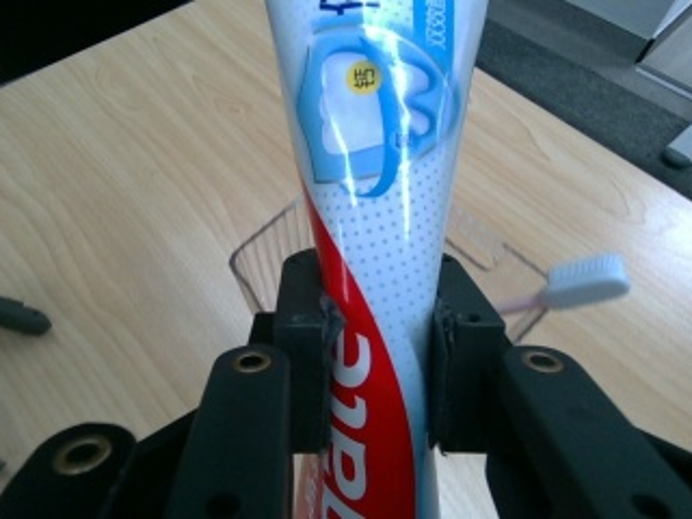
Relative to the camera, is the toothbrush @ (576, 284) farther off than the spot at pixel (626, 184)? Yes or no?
No
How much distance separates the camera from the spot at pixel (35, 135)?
38.0 cm
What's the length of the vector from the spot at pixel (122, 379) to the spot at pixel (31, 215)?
15.6 cm
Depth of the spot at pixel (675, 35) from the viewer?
146.6 cm
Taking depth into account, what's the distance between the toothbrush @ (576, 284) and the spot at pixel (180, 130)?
33.0 cm
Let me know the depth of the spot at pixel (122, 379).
27.9 cm
